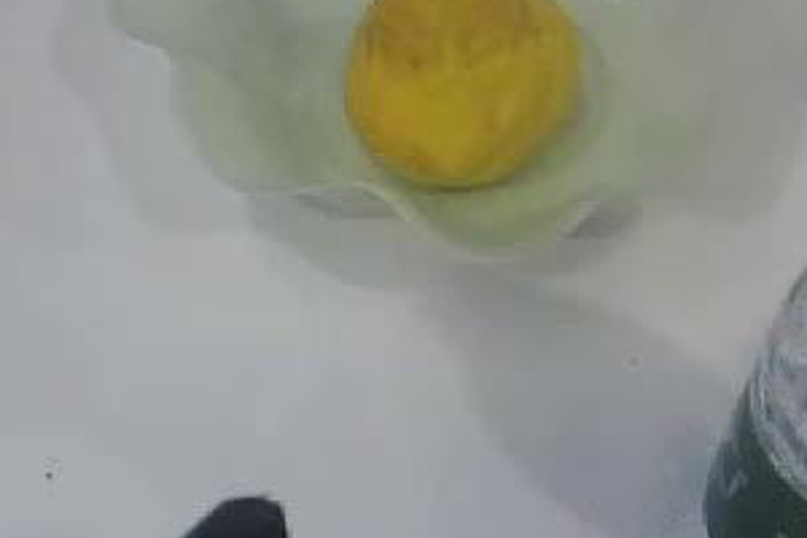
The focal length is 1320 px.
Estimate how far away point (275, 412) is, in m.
0.374
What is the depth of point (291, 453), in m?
0.367
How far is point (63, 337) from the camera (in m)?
0.381
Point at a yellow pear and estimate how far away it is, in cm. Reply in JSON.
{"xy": [464, 71], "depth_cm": 37.7}
